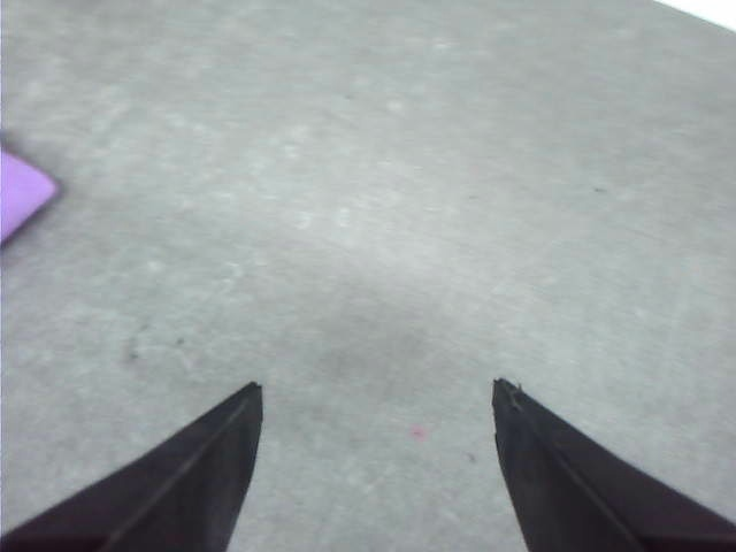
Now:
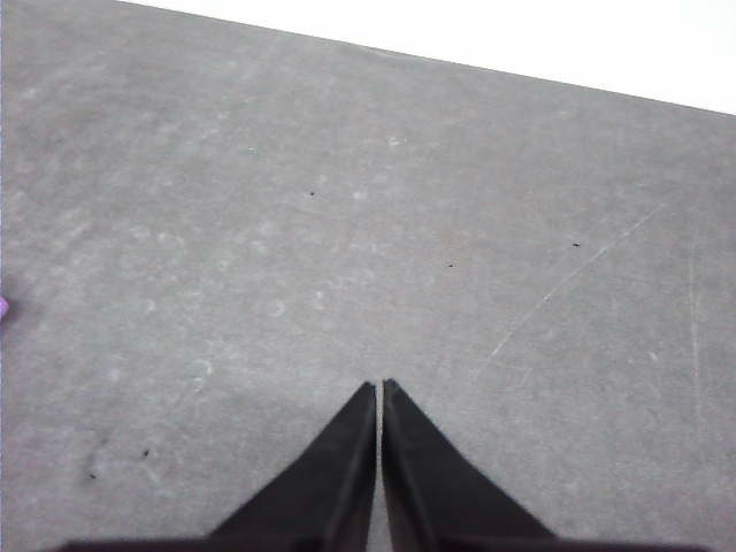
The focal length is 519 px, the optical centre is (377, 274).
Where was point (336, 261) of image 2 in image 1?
[363, 178]
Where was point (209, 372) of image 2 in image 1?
[238, 275]
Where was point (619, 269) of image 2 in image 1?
[632, 222]
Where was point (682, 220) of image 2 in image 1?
[709, 176]
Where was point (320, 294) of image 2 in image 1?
[344, 212]
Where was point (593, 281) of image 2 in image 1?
[605, 231]
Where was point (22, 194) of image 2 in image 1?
[60, 62]
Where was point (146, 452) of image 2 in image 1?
[180, 341]
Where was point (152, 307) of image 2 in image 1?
[187, 204]
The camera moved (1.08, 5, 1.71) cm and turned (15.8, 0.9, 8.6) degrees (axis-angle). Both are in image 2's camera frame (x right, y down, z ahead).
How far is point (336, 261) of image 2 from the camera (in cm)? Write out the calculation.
Match in image 1: (363, 178)
Lens distortion: small
With the camera's turn undone = (363, 178) rotated by (-15.8, -0.9, -8.6) degrees = (352, 326)
Disparity in y = 326 - 261 = 65 px
Pixels from centre = 326 - 274 = 52 px
Depth = (focal length × move down - pixels from centre × move ahead) / disparity = (519 × 5 - 52 × 1.71) / 65 = (2595 - 88.92) / 65 = 2506.08 / 65 = 38.6 cm
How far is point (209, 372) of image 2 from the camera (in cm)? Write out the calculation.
Match in image 1: (238, 275)
Lens distortion: small
With the camera's turn undone = (238, 275) rotated by (-15.8, -0.9, -8.6) degrees = (236, 445)
Disparity in y = 445 - 372 = 73 px
Pixels from centre = 445 - 274 = 171 px
Depth = (focal length × move down - pixels from centre × move ahead) / disparity = (519 × 5 - 171 × 1.71) / 73 = (2595 - 292.41) / 73 = 2302.59 / 73 = 31.5 cm
